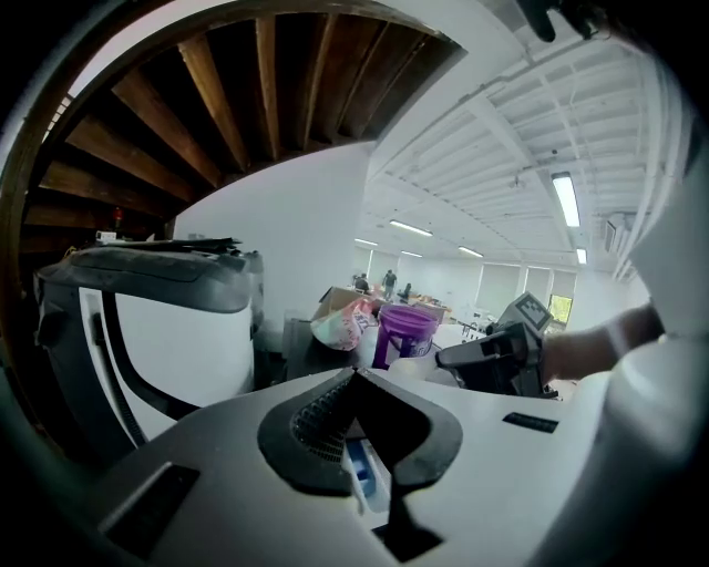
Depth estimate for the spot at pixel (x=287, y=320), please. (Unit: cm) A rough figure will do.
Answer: About 113 centimetres.
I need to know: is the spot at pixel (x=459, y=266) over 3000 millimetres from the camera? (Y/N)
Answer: Y.
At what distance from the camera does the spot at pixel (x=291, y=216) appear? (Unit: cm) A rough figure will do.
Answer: 140 centimetres or so.
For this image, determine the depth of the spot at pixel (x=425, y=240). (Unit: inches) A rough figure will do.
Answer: Approximately 186 inches.
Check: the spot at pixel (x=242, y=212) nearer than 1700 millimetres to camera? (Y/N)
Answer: Y.
